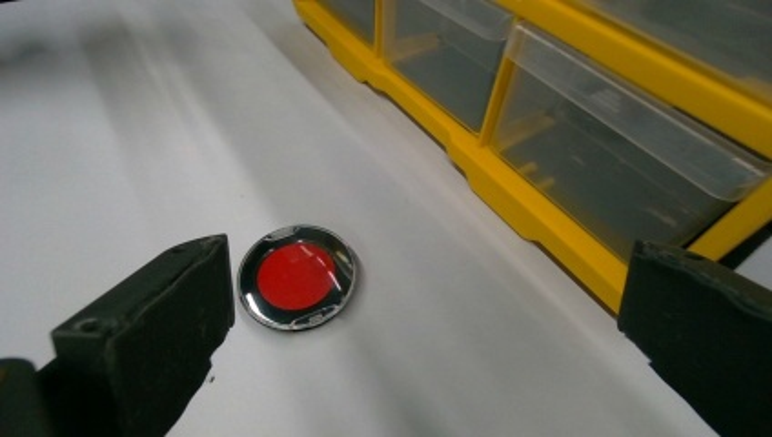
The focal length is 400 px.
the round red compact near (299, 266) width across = 6.2 cm
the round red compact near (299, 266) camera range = 21.1 cm
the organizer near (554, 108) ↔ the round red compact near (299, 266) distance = 15.4 cm
